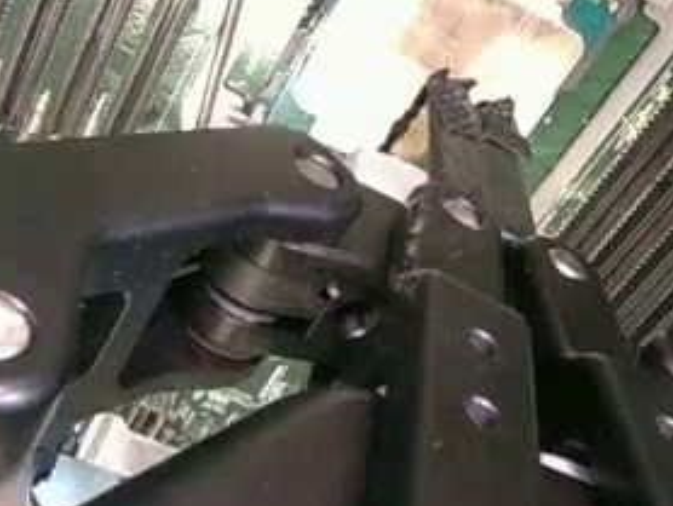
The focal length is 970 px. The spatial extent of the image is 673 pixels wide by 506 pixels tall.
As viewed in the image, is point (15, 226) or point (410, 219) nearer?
point (15, 226)

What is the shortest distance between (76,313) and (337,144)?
111 mm

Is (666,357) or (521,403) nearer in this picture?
(521,403)

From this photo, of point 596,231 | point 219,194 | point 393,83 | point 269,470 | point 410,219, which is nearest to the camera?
point 269,470

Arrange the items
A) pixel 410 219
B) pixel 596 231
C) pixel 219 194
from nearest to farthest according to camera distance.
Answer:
pixel 219 194 → pixel 410 219 → pixel 596 231

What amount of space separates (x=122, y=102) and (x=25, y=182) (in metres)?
0.103

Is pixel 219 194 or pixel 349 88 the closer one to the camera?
pixel 219 194

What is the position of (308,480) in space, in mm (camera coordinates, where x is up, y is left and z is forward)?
(-18, 2, 76)

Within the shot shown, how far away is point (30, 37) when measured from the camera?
0.590ft

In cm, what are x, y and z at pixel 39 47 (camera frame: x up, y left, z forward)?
(3.8, 5.5, 18.1)

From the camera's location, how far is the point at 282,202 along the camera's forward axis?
10.6 cm

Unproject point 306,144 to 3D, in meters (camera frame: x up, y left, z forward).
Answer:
(0.013, 0.004, 0.119)

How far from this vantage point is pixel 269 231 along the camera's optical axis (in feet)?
0.348

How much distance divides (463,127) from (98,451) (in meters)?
0.142

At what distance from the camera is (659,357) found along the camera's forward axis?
118 millimetres

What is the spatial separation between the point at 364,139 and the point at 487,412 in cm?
10.5

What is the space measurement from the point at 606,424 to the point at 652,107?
0.338 ft

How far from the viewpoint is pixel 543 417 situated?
0.356 ft

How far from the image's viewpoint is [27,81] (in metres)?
0.185

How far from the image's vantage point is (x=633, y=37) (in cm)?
17.2

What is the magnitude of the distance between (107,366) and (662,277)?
14.0 cm

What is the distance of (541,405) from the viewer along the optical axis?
0.361 feet

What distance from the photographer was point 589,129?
18.4 cm
